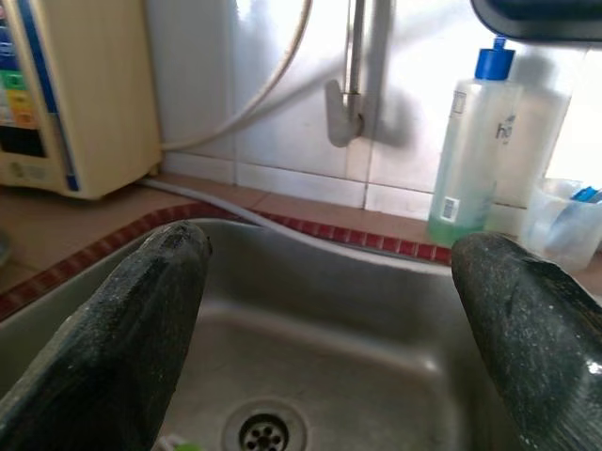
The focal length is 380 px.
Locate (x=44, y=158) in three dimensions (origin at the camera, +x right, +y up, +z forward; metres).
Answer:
(-0.293, 0.070, 0.426)

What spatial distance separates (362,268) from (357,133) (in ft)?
0.538

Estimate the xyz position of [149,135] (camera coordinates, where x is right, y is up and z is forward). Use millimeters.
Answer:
(-214, 118, 526)

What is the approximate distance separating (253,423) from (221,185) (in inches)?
12.41

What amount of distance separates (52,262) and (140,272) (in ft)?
1.188

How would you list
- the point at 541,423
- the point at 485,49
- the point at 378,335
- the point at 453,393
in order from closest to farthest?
1. the point at 541,423
2. the point at 485,49
3. the point at 453,393
4. the point at 378,335

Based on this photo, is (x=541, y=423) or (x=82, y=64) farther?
(x=82, y=64)

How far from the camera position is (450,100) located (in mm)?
422

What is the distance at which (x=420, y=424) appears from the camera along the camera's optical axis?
399mm

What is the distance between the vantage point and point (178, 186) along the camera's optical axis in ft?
1.760

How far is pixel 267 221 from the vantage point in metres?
0.459

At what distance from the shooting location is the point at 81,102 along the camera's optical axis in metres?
0.406

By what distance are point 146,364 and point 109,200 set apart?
48.0cm

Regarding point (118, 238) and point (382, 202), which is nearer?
point (118, 238)

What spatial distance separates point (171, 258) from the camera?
75 mm

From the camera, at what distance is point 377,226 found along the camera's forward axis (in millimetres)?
461

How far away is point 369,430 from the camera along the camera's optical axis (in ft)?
1.299

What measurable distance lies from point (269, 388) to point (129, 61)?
434 millimetres

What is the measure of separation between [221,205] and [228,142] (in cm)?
10.3

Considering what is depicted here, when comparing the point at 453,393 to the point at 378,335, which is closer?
the point at 453,393

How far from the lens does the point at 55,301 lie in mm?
345

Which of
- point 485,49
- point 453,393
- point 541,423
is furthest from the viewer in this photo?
point 453,393

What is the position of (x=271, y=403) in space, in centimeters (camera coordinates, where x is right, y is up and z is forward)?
(-3.4, -20.9, 42.4)
